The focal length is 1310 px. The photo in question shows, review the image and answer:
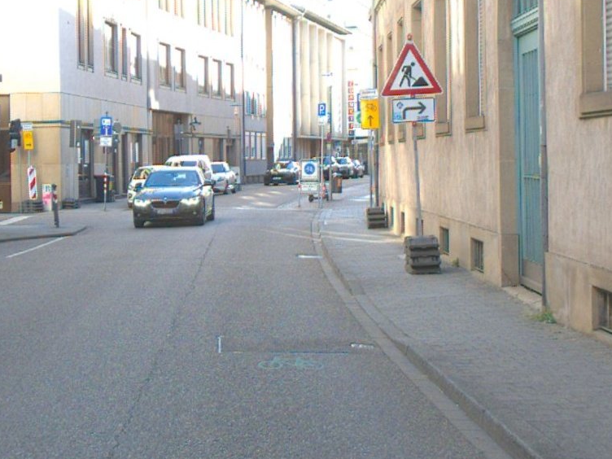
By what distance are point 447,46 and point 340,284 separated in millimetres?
4678

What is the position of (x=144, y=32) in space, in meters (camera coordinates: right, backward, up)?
(-7.53, -60.52, 8.73)

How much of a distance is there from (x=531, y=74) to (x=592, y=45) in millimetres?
3663

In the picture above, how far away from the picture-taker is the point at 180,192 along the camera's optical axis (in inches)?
1287

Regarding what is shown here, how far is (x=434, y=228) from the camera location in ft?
69.6

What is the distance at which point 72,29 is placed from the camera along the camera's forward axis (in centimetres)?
4769

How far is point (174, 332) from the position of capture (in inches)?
479

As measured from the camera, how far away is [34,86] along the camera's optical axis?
46.4m

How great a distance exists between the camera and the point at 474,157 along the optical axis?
1739 centimetres

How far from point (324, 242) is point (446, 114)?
6474 millimetres

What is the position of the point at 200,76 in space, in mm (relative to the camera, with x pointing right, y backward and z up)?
(-5764, -71365, 7953)

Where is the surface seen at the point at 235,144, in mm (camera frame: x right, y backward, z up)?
(-4290, -79737, 4916)

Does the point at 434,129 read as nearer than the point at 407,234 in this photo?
Yes

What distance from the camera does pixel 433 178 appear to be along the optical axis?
21442 millimetres

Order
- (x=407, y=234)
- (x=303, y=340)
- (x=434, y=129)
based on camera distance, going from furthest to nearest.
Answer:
(x=407, y=234) > (x=434, y=129) > (x=303, y=340)

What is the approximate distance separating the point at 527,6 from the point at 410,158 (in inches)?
384

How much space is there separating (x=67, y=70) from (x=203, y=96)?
25263mm

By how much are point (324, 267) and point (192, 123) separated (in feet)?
165

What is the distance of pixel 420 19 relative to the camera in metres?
23.2

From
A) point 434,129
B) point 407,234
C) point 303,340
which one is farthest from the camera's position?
point 407,234

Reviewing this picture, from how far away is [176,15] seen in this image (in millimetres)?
66033

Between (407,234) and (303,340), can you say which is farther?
(407,234)
